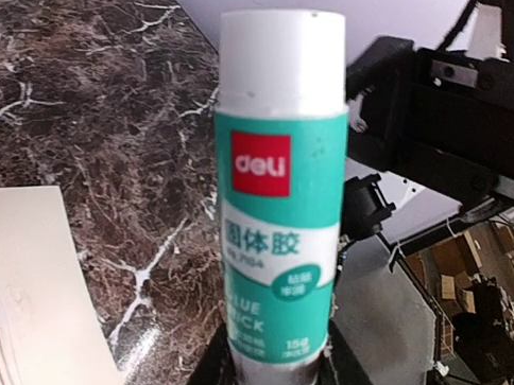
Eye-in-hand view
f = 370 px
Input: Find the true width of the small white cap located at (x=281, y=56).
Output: 2.1cm
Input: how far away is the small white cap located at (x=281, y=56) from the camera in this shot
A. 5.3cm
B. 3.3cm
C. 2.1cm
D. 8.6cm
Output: A
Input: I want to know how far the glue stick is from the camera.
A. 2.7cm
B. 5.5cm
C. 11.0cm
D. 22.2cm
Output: B
